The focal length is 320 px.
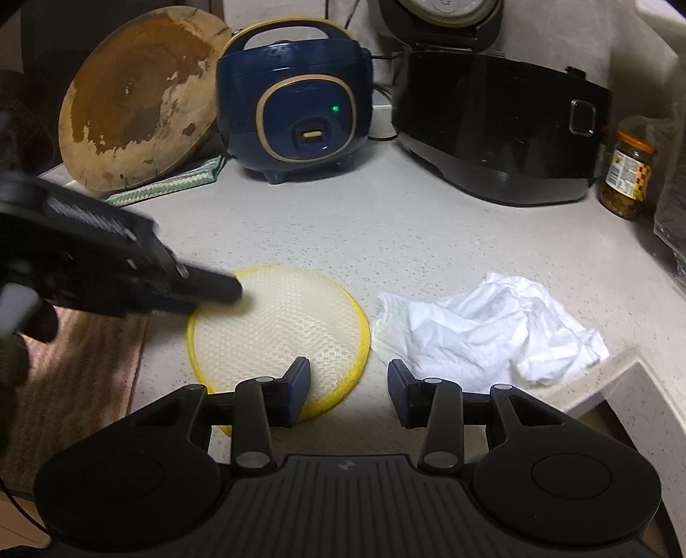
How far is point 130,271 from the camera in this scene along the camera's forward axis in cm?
11.7

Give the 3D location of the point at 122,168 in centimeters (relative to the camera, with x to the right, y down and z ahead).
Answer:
(-39.0, -21.1, 43.2)

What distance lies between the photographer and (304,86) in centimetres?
29.9

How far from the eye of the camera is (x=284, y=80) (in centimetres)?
29.3

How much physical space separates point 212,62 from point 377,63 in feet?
0.976

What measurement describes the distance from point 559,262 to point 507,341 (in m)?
0.142

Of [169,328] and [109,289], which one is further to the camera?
[169,328]

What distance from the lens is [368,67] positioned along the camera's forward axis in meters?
0.355

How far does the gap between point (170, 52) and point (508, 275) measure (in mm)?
583

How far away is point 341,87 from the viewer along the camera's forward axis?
31.7 centimetres

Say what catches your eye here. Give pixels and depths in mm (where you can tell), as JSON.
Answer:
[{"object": "leaning wooden board", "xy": [138, 94], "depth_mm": 384}, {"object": "blue rice cooker", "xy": [296, 107], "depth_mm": 312}, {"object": "counter step", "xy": [621, 386]}, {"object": "crumpled white tissue", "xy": [483, 326], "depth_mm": 171}, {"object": "jar", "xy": [628, 176]}, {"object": "black cooker", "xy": [497, 129], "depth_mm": 277}]

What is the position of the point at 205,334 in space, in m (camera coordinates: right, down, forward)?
(-0.085, 0.027, 0.180)

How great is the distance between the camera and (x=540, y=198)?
1.031 ft

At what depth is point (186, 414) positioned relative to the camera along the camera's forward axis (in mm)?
70

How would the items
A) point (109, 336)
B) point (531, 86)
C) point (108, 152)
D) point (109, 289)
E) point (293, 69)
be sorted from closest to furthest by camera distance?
1. point (109, 289)
2. point (109, 336)
3. point (531, 86)
4. point (293, 69)
5. point (108, 152)

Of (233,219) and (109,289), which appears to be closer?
(109,289)

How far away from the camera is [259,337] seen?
0.171 metres

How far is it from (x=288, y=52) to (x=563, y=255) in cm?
35.4
